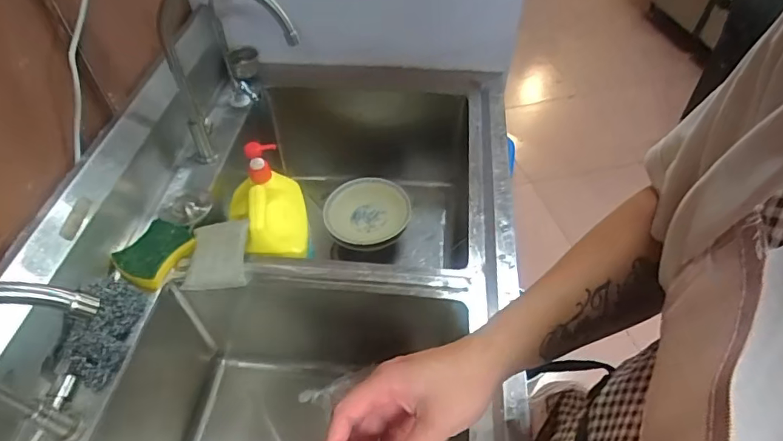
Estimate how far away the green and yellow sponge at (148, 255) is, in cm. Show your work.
Opposite edges: (124, 278), (189, 226)
Physical span ≈ 12.7 cm
Span in the image = √((189 − 124)² + (278 − 226)²) = 83 px
Focal length ≈ 480 px
Distance from the camera = focal length × physical span ÷ span in the image = 480 × 12.7 ÷ 83 = 73.4 cm
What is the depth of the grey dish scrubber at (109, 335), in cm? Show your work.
Opposite edges: (127, 281), (82, 384)
Physical span ≈ 14.7 cm
Span in the image = √((127 − 82)² + (384 − 281)²) = 112 px
Distance from the camera = focal length × physical span ÷ span in the image = 480 × 14.7 ÷ 112 = 63.0 cm
